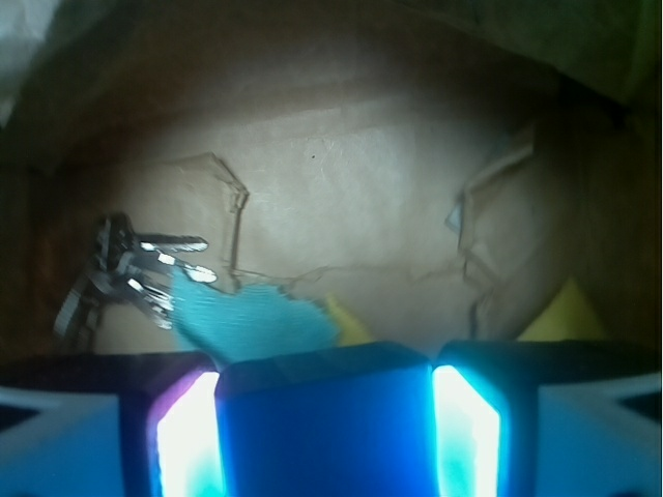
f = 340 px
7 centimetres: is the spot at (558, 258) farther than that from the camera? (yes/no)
Yes

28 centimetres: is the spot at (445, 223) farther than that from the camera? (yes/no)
No

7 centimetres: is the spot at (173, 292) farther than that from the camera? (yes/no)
Yes

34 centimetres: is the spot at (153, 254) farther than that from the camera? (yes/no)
No

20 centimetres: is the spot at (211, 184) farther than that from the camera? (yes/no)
No

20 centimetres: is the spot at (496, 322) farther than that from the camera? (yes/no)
No

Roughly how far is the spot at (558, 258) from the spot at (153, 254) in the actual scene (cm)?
18.2 centimetres

